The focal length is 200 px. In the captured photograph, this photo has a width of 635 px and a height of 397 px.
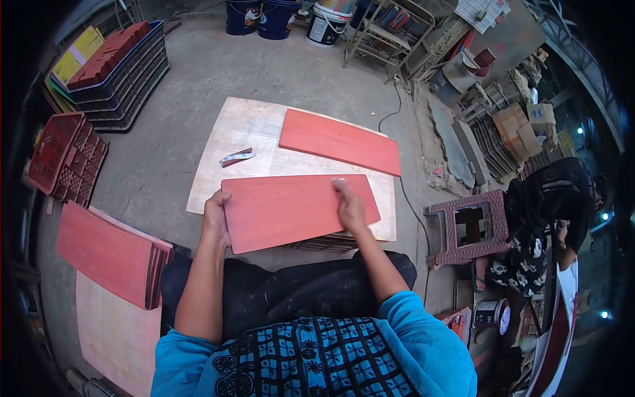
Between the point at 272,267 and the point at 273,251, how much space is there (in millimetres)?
71

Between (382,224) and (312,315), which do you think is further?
(382,224)

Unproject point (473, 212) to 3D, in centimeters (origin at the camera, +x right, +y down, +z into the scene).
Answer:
(96.5, 5.8, 101.4)

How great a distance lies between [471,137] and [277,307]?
1870 mm

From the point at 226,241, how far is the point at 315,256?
1.857ft

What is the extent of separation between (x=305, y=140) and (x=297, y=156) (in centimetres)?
5.6

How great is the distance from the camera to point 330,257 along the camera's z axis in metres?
0.85

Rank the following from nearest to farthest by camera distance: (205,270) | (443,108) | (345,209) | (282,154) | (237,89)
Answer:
(205,270) → (345,209) → (282,154) → (237,89) → (443,108)

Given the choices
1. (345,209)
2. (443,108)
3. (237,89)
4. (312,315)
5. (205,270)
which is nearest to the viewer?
(205,270)

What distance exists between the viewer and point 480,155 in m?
1.29

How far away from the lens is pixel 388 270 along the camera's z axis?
1.307ft

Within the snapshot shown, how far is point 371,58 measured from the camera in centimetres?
143.2

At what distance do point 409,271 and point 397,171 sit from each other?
0.34 m

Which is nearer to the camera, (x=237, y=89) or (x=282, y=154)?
(x=282, y=154)

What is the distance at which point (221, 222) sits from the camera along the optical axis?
0.975ft

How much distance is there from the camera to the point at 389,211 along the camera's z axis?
24.32 inches

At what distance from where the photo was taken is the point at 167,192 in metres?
0.70

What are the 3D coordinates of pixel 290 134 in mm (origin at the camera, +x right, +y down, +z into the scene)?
(-89, -202, 573)

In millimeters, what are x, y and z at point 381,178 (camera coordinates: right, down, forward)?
(203, -82, 650)

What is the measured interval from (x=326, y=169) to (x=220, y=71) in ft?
3.48

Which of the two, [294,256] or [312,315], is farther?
[294,256]

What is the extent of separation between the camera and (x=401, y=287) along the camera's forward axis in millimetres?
378

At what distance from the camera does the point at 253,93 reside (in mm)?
983
